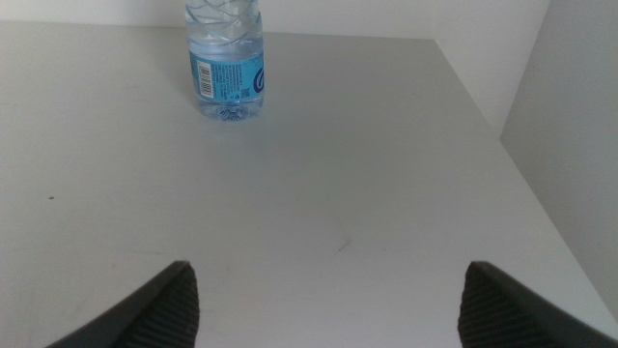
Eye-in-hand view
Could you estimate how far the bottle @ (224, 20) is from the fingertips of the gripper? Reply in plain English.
The bottle @ (224, 20) is located 30.3 centimeters from the end effector's fingertips.
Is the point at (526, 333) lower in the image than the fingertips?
Yes.
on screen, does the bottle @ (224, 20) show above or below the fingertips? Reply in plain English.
In the photo, the bottle @ (224, 20) is above the fingertips.
